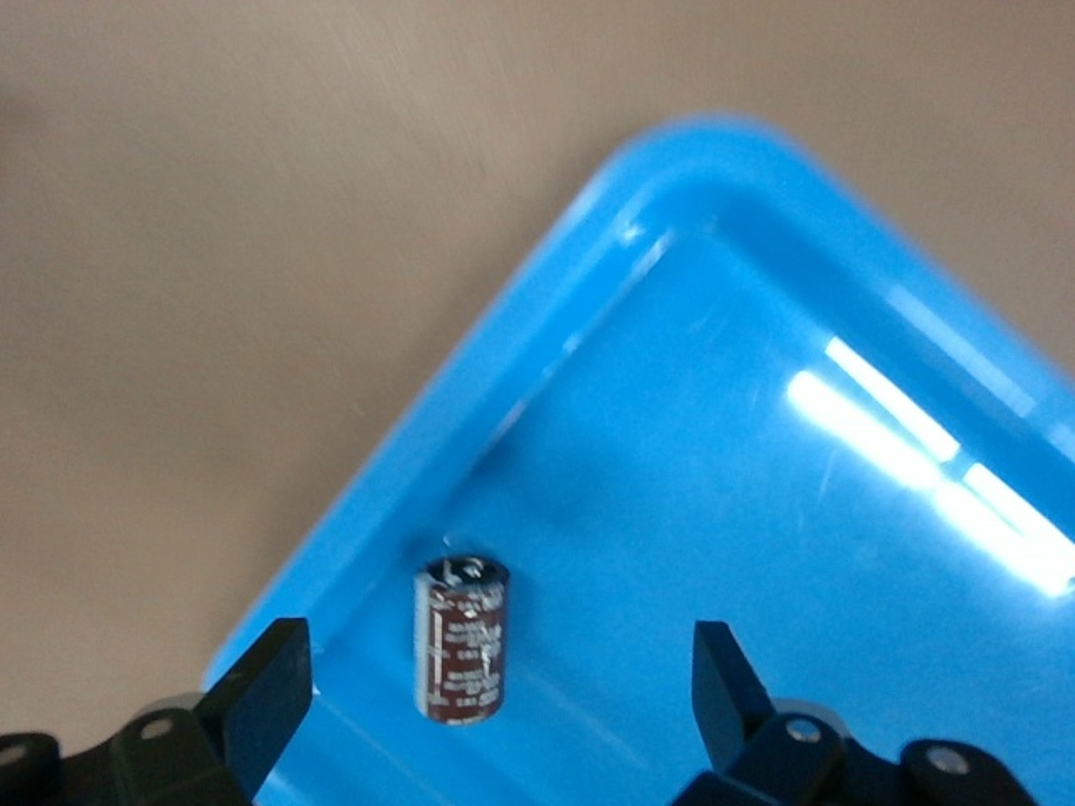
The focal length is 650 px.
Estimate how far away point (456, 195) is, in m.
0.21
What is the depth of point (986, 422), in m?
0.18
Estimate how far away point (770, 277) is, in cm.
19.7
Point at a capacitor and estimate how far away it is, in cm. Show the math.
Position in the image: (462, 642)
Endpoints: (456, 725), (463, 557)
Size in pixels = √((463 − 456)² + (725 − 557)²) = 168 px
Actual size ≈ 5.1 cm
Depth = focal length × actual size / size in pixels = 650 × 5.1 / 168 = 19.7 cm
